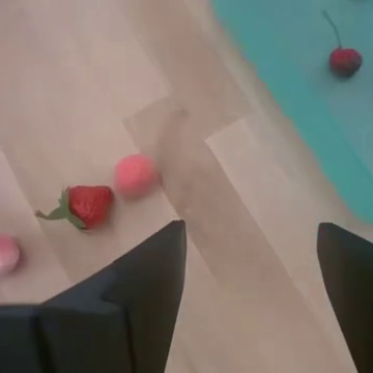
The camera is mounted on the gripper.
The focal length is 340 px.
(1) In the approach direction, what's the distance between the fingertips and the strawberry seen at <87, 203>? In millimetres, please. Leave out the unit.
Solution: 118
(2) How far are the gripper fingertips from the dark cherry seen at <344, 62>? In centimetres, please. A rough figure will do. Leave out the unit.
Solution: 21
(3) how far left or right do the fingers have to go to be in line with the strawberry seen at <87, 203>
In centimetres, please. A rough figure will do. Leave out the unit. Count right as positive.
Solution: -11
